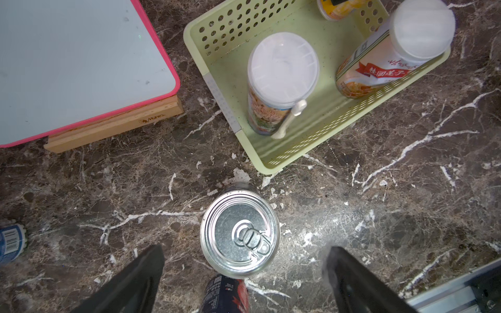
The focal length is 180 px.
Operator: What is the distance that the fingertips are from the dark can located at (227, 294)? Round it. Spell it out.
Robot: nineteen centimetres
